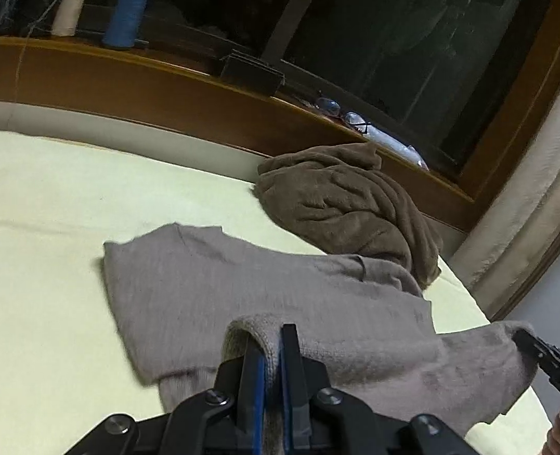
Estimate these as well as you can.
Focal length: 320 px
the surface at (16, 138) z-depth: 35.9 centimetres.
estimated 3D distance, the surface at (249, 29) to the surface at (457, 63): 58.0 centimetres.
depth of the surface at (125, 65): 38.8 centimetres.
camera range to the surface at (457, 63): 70.0 centimetres.
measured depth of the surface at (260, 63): 45.7 centimetres.
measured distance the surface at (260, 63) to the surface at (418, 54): 45.7 centimetres.
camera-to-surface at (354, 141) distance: 60.0 centimetres.
